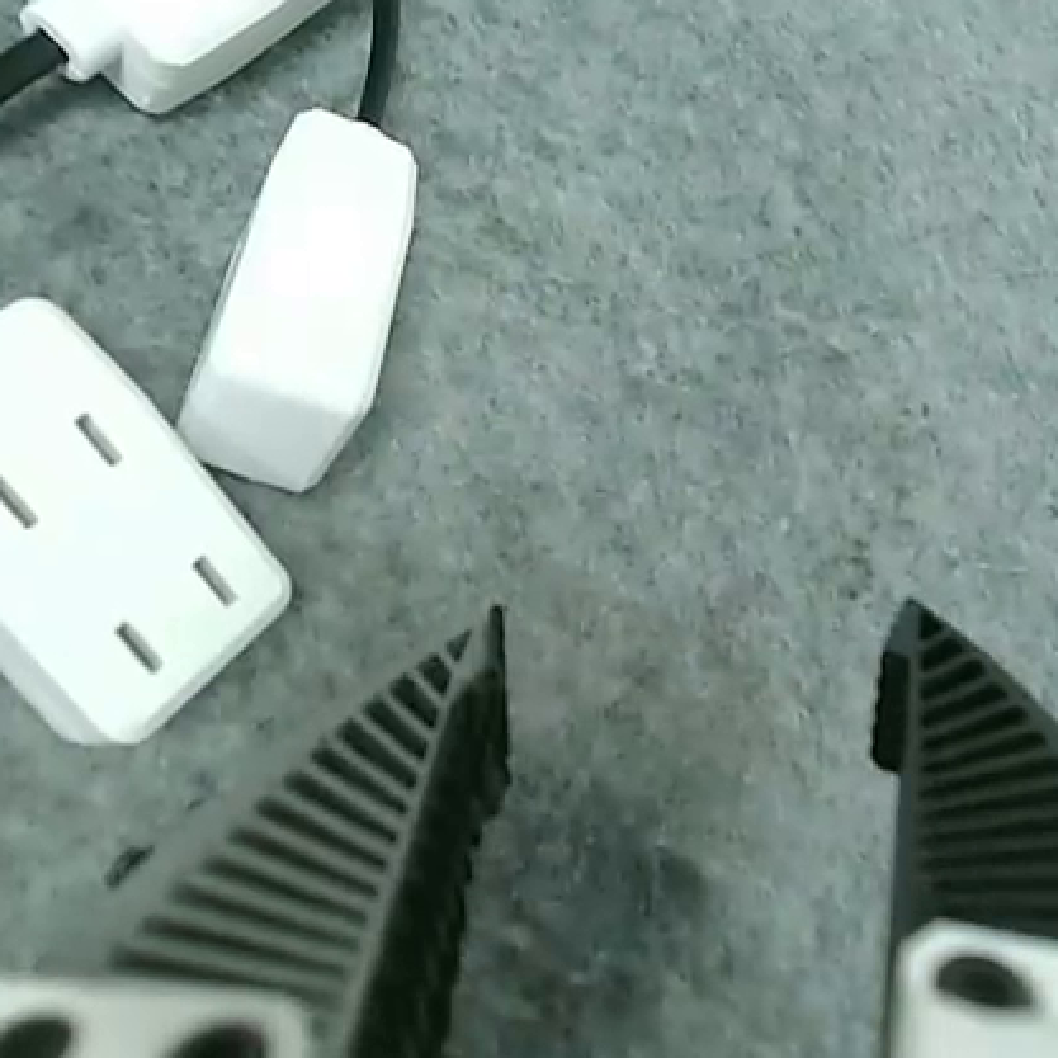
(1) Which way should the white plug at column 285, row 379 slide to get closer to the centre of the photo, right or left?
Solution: right
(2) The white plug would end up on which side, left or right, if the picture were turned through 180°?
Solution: right
